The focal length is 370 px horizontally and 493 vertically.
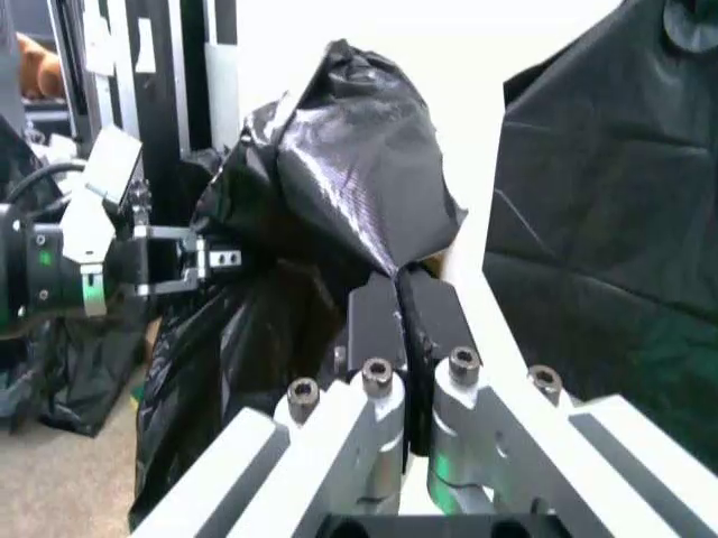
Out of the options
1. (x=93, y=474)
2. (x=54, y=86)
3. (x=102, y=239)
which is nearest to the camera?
(x=102, y=239)

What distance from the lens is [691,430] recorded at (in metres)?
0.354

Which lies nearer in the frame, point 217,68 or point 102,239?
point 102,239

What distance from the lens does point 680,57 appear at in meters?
0.323

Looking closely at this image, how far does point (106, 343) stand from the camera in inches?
26.47

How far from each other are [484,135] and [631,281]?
0.696ft

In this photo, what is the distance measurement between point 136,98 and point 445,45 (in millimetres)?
943

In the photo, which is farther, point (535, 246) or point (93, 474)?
point (93, 474)

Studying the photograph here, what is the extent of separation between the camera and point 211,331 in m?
0.300

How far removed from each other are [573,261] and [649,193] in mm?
84

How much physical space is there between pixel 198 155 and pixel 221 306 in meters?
0.773

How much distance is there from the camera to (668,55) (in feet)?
1.075

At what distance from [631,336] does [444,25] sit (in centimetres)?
36.0

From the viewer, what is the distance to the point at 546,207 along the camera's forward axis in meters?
0.411

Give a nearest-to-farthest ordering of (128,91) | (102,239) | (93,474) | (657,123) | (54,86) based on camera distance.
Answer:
1. (102,239)
2. (657,123)
3. (93,474)
4. (128,91)
5. (54,86)

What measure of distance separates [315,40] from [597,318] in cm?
53.4

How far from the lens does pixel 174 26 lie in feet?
3.498

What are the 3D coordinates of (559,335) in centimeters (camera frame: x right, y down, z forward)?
(24.1, 5.4, 42.5)

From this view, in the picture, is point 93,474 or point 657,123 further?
point 93,474

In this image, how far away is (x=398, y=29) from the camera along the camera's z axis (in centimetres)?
52.9

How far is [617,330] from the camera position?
0.384 metres

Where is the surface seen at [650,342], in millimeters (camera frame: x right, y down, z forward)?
(302, 52, 366)

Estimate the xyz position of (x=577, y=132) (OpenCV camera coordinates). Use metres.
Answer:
(0.236, -0.112, 0.381)
